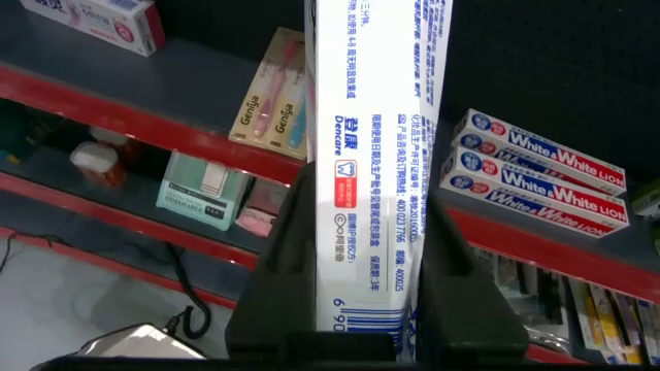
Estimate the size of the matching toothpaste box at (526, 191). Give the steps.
Real span: about 21.6 cm
Edge pixels: (443, 164), (627, 224)
Apparent span = sqrt((627 - 443)^2 + (224 - 164)^2) = 194 px
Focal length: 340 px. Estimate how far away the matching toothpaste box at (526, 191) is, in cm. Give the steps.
Distance = focal length * real span / apparent span = 340 * 21.6 / 194 = 37.9 cm
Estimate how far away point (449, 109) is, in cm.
49.8
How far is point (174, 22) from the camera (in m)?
0.506
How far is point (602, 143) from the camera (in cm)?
51.7
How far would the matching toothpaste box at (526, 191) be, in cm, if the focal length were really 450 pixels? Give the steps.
Distance = focal length * real span / apparent span = 450 * 21.6 / 194 = 50.1 cm
